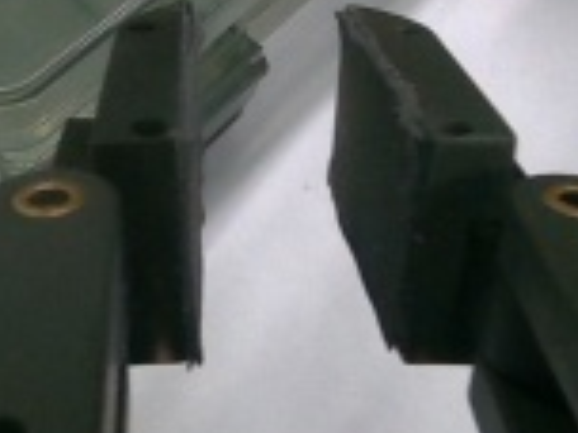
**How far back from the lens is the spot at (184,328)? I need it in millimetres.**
86

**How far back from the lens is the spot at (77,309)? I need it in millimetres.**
61

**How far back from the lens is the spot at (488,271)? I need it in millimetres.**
84

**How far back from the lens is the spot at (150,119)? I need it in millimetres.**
80

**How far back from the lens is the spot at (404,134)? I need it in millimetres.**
81

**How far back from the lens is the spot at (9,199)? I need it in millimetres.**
73

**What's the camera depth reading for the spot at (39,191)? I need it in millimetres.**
74

